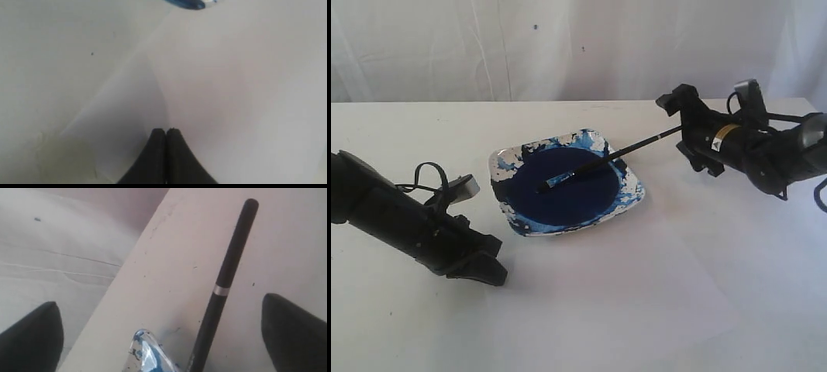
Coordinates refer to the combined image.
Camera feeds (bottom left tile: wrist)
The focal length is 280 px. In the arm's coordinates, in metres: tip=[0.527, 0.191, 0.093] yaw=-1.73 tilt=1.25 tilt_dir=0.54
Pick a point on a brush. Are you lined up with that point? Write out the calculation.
Brush: at (228, 266)
Where the gripper would land if lowered vertically: (298, 339)
Error right in the picture ~ -0.007 m
Error up in the picture ~ 0.039 m
Picture right, in the arm's axes = (cos(yaw), sin(yaw)) = (cos(-1.73), sin(-1.73)) = (-0.159, -0.987)
Picture up, in the arm's axes = (-sin(yaw), cos(yaw)) = (0.987, -0.159)
Move = error right * picture right + error up * picture up = -0.007 * (-0.159, -0.987) + 0.039 * (0.987, -0.159) = (0.040, 0.001) m
Target = tip + move = (0.527, 0.191) + (0.040, 0.001) = (0.567, 0.192) m
Length of the move = sqrt(0.040**2 + 0.001**2) = 0.040 m
Lined up (within 0.02 m)? 0.040 >= 0.02, so no
